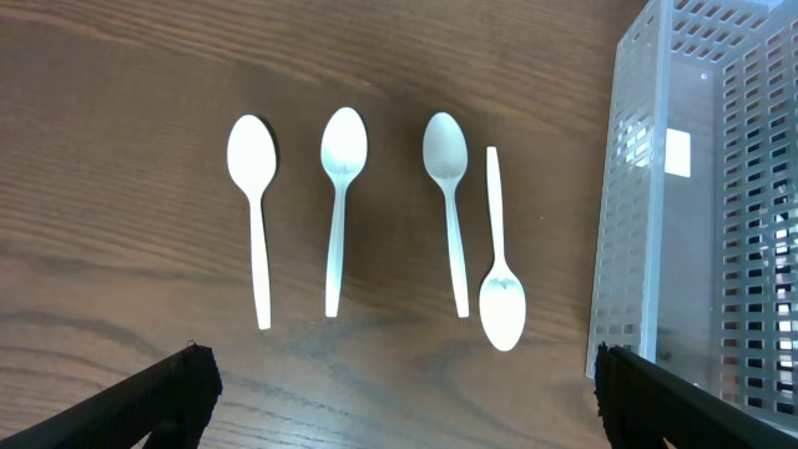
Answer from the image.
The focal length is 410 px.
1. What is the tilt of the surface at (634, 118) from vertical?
8°
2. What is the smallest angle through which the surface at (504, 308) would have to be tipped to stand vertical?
82°
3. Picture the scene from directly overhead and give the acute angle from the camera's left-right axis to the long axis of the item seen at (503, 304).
90°
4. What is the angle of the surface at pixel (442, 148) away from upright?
81°
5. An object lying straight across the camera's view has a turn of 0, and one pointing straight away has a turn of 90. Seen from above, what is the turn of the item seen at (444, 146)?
90°
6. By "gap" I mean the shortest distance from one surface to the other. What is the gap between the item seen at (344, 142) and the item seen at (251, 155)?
3.5 centimetres
